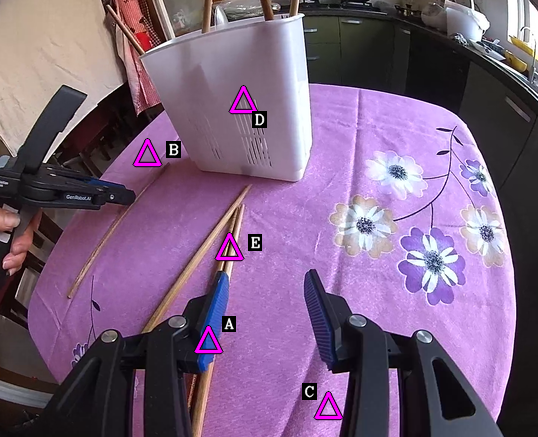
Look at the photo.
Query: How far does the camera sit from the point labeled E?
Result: 8.0 in
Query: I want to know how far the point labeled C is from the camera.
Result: 4.6 in
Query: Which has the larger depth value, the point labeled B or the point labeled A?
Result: the point labeled B
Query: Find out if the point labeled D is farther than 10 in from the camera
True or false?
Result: false
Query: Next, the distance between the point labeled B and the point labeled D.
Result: 9.7 in
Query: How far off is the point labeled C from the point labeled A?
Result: 4.4 in
